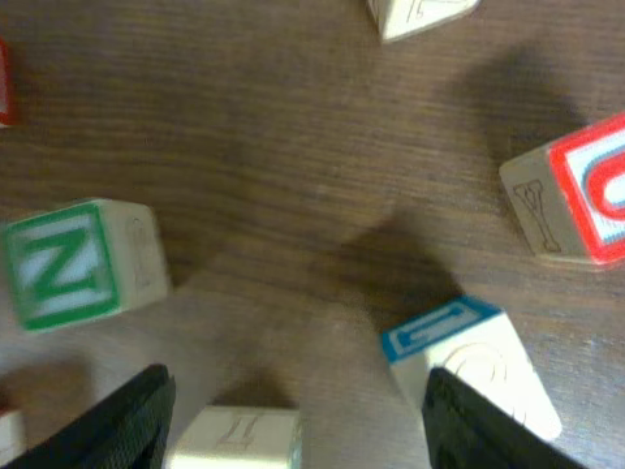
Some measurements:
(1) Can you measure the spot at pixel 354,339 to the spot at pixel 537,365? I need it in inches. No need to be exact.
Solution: about 2 inches
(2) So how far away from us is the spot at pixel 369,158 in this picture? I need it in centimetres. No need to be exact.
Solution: about 14 centimetres
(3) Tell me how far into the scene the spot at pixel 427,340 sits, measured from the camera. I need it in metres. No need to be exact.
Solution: about 0.11 metres
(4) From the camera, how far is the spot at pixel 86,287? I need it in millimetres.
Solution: about 110 millimetres
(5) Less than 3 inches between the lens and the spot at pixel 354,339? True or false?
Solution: false
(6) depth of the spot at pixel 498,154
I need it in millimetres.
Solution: about 135 millimetres
